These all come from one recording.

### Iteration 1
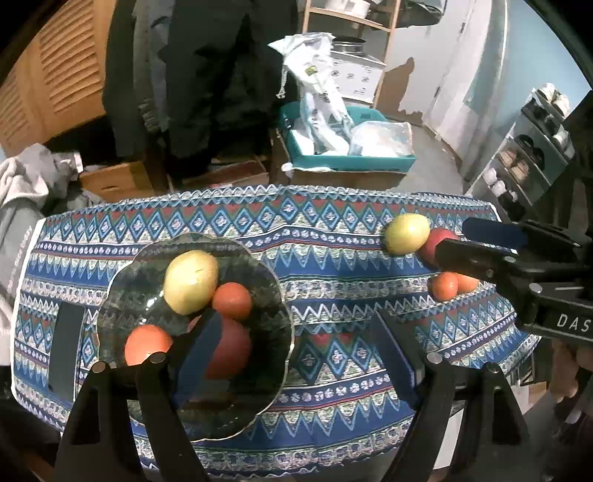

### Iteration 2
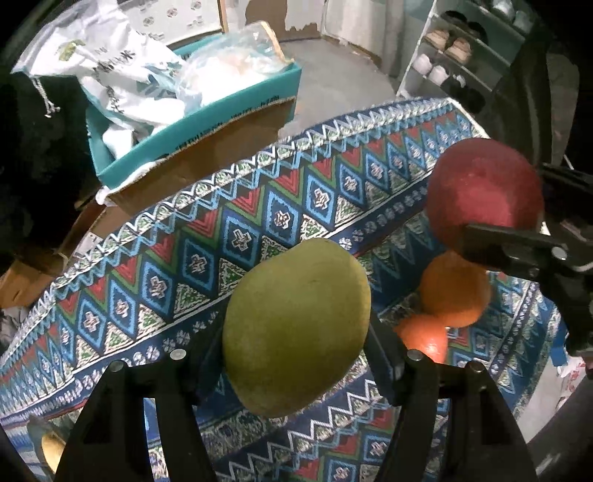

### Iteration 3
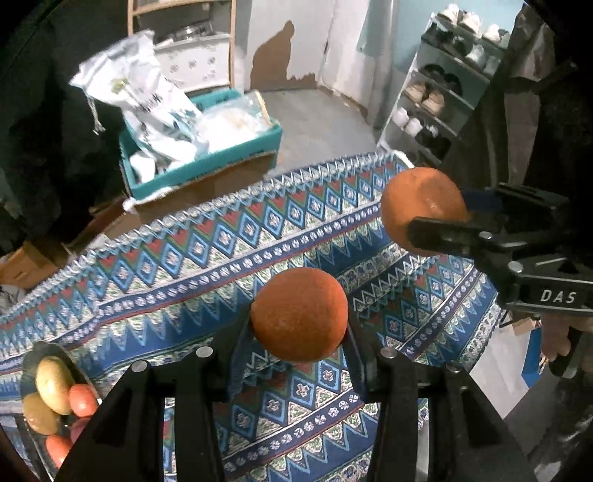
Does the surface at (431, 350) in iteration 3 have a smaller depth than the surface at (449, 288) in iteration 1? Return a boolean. true
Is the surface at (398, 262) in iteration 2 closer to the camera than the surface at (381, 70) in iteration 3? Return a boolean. true
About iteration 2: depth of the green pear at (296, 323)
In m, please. approx. 0.072 metres
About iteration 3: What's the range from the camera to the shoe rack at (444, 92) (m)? approx. 0.676 metres
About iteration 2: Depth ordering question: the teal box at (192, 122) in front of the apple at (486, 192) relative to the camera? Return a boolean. false
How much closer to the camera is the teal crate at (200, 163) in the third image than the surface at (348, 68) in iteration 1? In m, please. 0.149 metres
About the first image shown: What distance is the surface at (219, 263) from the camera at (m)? approx. 0.267 metres
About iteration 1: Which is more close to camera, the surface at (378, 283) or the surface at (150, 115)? the surface at (378, 283)
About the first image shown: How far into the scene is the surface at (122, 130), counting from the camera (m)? approx. 0.396 metres
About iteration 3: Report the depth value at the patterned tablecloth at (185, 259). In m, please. approx. 0.262 metres
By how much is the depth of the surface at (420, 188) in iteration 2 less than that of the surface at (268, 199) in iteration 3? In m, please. 0.100 metres
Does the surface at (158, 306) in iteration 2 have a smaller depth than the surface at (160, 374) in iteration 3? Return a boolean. false
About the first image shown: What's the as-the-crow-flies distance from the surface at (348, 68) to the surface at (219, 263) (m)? approx. 0.704 metres
